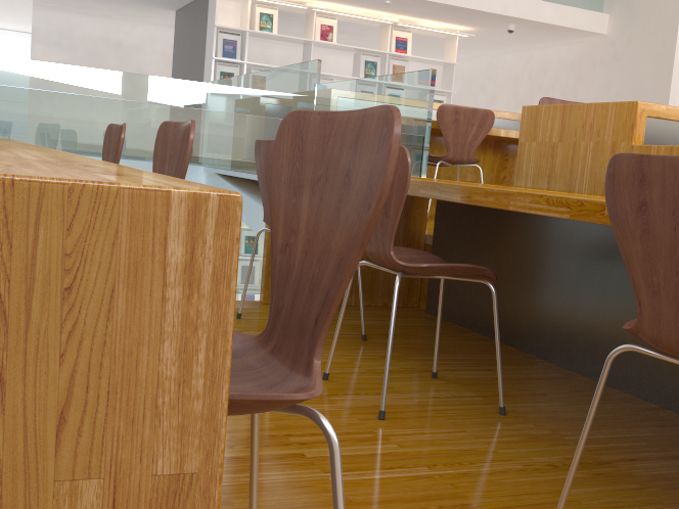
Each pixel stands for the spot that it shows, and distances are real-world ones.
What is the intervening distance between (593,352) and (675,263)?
5.31ft

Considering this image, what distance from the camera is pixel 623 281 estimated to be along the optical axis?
2833mm

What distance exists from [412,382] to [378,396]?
0.22 m

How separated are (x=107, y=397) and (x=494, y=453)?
1.71 metres

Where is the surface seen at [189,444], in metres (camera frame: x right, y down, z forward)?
(-0.08, 0.10, 0.49)

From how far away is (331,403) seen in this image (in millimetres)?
2404

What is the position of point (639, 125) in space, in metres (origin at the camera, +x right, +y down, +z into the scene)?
(1.07, -0.46, 3.18)

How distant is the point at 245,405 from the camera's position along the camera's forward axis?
880 mm

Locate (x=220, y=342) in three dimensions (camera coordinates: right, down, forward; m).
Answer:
(-0.06, 0.05, 0.49)

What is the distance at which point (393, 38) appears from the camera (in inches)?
409

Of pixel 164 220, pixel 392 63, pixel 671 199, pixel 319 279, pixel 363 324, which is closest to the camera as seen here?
pixel 164 220

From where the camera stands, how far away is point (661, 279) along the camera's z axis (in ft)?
4.71

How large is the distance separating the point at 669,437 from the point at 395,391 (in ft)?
2.49

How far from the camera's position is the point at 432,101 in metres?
4.28

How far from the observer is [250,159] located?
3922mm

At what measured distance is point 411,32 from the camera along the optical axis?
1047cm

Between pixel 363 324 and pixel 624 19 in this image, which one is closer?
pixel 363 324

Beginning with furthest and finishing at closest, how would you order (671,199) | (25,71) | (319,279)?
1. (25,71)
2. (671,199)
3. (319,279)

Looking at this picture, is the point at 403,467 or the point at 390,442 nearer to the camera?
the point at 403,467

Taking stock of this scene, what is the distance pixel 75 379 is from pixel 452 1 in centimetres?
920

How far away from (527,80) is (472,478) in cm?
1030

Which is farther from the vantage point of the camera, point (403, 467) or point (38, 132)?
point (38, 132)

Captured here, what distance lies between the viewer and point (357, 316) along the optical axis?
384 cm
